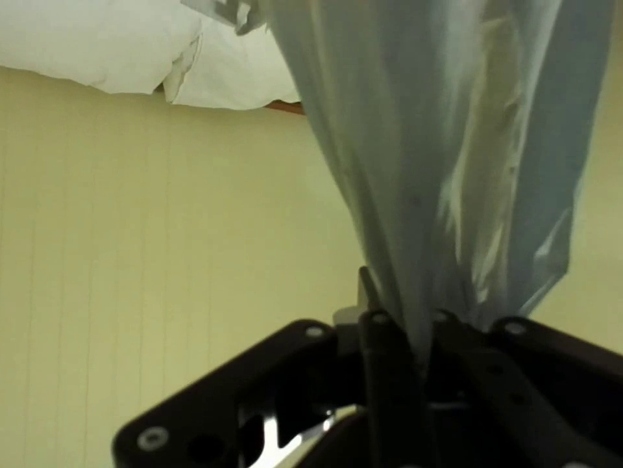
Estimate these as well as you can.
> Seen from the camera, which is farther off, the point at 111,87 or the point at 315,166?
point at 315,166
> Determine the distance from the point at 111,87 to the point at 41,117. Report lengths in cm. Roughly is fine. Digits only.
25
> In this image, is the point at 41,117 over 200 cm away from the camera?
no
> distance camera the point at 239,264
Report lengths in cm. Roughly is fine. Digits only.
176
> please estimate depth for the point at 58,299
Report lengths in cm. Roughly is fine. Digits only.
141
> How far back from the lens is the point at 98,248 in cm? Roughly is fine. Digits only.
148
> dist the point at 130,205 to the point at 58,299 in cm? Roughly is fine. Digits only.
37
